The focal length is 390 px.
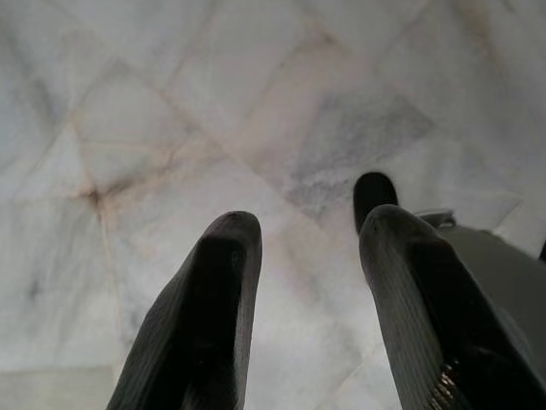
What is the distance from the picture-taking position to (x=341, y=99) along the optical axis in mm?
626

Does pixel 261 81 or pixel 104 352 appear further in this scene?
pixel 104 352

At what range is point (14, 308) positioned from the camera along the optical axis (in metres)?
0.741

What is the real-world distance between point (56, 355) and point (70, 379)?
5.2cm

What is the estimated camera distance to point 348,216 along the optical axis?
641 mm

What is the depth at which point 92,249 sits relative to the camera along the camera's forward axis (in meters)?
0.710

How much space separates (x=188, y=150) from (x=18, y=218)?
0.347 meters

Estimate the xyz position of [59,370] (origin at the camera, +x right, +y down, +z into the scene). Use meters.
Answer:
(-0.395, 0.305, 0.738)

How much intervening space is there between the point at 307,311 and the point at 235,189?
23.9 cm

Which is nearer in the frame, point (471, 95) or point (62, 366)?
point (471, 95)

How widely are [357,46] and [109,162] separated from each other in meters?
0.462

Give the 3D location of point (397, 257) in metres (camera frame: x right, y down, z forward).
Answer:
(0.024, 0.010, 0.076)

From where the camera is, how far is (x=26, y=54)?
27.35 inches

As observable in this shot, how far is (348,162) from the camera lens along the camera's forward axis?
2.080 feet

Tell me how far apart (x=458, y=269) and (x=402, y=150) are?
0.589 meters

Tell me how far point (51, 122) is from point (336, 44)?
51.3 centimetres

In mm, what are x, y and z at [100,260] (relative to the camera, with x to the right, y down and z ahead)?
(-308, 99, 709)

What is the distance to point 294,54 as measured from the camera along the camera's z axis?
24.70 inches

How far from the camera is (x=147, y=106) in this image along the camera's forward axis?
2.201ft

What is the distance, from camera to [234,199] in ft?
2.179

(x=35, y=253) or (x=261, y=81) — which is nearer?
(x=261, y=81)
